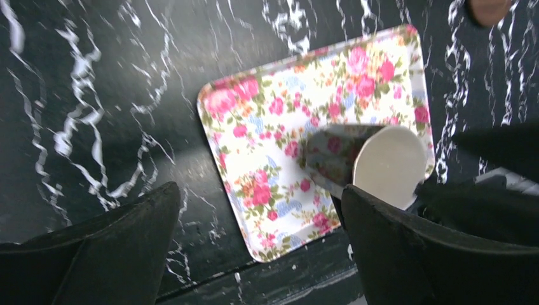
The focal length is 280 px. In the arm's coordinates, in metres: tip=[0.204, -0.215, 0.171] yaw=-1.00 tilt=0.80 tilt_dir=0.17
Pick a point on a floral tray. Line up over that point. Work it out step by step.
Floral tray: at (354, 82)
Spot straight below the gripper: (208, 149)
Offset right in the picture: about 0.182 m
Offset up in the picture: about 0.076 m
Picture right, in the arm's axes = (cos(yaw), sin(yaw)) = (cos(-1.00), sin(-1.00)) = (0.540, -0.841)
Picture up, in the arm's axes = (-sin(yaw), cos(yaw)) = (0.841, 0.540)
Move = offset right * picture right + offset up * picture up = 0.182 * (0.540, -0.841) + 0.076 * (0.841, 0.540) = (0.162, -0.112) m
New position = tip + move = (0.204, -0.215) + (0.162, -0.112) = (0.366, -0.327) m
Length of the move = sqrt(0.162^2 + (-0.112)^2) = 0.197 m
Lined up before the move (within 0.02 m)? 0.197 >= 0.02, so no
